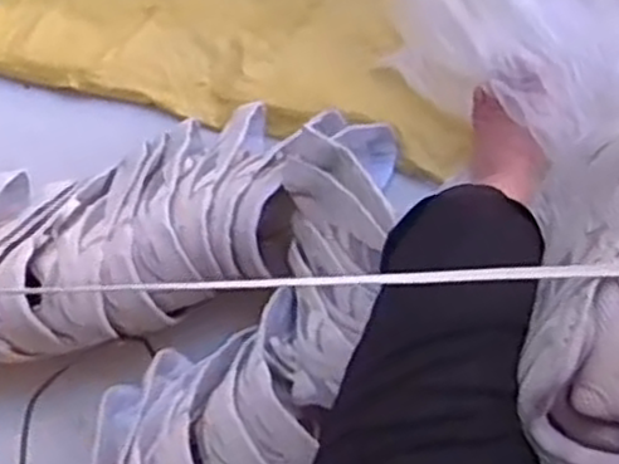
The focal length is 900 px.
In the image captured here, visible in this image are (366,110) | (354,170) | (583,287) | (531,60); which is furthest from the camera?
(366,110)

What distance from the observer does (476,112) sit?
980 mm

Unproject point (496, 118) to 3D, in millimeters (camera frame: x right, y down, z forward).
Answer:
(202, -122, 952)

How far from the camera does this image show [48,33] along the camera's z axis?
3.676ft

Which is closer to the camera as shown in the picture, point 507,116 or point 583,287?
point 583,287

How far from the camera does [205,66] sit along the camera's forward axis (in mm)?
1106

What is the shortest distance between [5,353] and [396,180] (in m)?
0.452

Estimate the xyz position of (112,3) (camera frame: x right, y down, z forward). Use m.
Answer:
(-0.244, -0.286, 1.131)

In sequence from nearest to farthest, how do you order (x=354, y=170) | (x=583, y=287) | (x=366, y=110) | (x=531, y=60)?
(x=583, y=287), (x=354, y=170), (x=531, y=60), (x=366, y=110)

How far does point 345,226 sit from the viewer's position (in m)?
0.852

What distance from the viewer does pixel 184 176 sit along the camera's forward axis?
931mm

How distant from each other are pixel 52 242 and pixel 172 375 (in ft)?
0.604

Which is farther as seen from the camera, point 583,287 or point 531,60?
point 531,60

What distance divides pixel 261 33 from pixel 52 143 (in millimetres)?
282

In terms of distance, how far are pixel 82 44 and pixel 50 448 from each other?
47.6cm

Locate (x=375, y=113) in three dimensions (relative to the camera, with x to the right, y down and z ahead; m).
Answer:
(0.078, -0.139, 1.043)

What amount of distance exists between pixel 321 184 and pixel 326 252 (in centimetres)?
6.6

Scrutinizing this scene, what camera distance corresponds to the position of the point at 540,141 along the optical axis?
93.0 cm

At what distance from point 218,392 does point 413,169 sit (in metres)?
0.344

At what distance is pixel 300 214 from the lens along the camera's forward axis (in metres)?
0.886

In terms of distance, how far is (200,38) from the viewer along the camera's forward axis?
1.116 metres

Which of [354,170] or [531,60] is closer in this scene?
[354,170]

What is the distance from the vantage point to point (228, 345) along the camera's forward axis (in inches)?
36.56
